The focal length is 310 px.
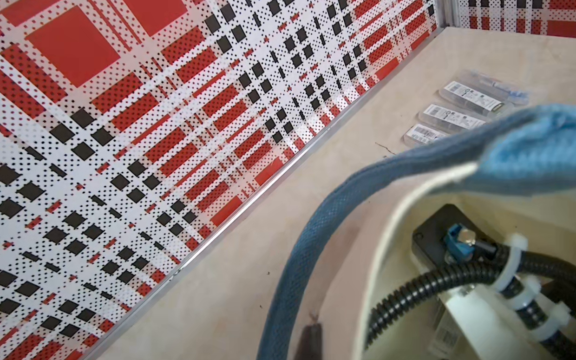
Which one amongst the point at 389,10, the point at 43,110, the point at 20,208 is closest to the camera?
the point at 43,110

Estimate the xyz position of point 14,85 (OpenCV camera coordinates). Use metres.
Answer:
(-0.334, -0.111, 0.422)

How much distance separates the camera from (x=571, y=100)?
431 mm

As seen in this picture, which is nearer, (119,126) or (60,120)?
(60,120)

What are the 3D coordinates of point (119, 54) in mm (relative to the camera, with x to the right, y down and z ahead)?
(-235, -167, 465)

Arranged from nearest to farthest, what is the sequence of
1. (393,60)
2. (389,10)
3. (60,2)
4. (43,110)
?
(60,2)
(43,110)
(389,10)
(393,60)

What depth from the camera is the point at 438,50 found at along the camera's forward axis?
0.658 m

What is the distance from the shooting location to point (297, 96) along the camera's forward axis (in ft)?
2.122

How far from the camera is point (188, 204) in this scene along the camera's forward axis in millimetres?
621

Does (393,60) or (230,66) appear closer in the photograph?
(230,66)

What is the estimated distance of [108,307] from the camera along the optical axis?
0.613m

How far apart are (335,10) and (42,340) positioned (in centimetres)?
75.2

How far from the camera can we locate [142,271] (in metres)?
0.623

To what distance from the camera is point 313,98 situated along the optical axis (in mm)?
668

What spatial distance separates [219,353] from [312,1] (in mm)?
574

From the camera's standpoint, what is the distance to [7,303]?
1.709 feet

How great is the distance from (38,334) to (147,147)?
1.094ft

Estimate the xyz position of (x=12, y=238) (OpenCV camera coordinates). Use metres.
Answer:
(-0.385, 0.075, 0.490)

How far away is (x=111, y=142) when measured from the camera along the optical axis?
509 millimetres

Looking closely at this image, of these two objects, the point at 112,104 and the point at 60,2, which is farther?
the point at 112,104

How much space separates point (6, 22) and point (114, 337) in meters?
0.462

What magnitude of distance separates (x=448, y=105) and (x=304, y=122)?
0.292 m

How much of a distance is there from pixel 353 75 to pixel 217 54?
31.5 centimetres
